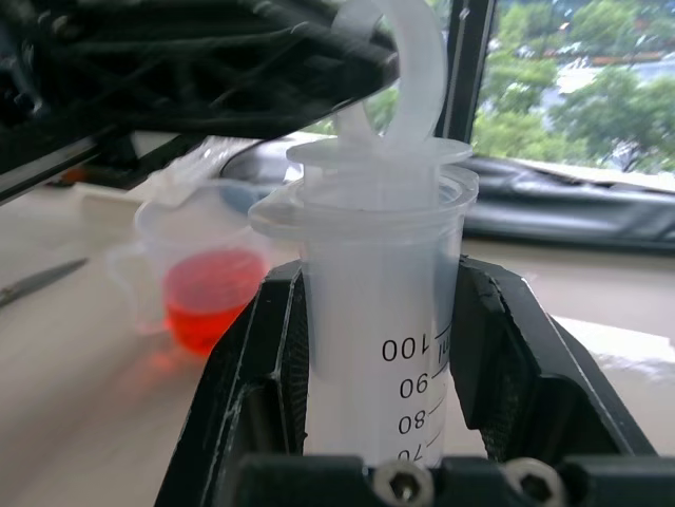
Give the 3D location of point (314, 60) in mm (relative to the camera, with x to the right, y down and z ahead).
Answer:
(-3, -36, 75)

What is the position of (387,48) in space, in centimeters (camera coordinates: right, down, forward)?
(1.0, -3.8, 7.5)

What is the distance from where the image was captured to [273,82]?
3.06 inches

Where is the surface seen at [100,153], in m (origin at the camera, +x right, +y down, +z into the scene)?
(-0.058, -0.026, 0.103)

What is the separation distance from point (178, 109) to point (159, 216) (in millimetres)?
239

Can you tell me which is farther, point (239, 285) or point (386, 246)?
point (239, 285)

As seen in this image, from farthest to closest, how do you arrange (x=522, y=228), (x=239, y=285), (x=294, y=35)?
(x=522, y=228), (x=239, y=285), (x=294, y=35)

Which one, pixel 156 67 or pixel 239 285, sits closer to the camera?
pixel 156 67

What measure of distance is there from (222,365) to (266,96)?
5.0cm

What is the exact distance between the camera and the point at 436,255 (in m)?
0.083

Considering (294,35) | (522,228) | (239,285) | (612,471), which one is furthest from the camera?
(522,228)

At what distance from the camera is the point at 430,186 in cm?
8.2

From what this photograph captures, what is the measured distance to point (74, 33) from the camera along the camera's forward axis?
0.284 feet

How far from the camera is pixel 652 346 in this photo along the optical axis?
0.306m

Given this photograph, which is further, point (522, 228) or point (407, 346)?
point (522, 228)

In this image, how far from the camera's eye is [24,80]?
90 millimetres

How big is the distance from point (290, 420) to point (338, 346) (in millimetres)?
25

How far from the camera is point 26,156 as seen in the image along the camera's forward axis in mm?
92

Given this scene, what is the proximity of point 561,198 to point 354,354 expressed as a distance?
1.483 ft

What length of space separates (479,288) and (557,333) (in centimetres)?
1.7

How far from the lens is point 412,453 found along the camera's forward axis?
0.329ft

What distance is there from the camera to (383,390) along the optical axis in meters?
0.091
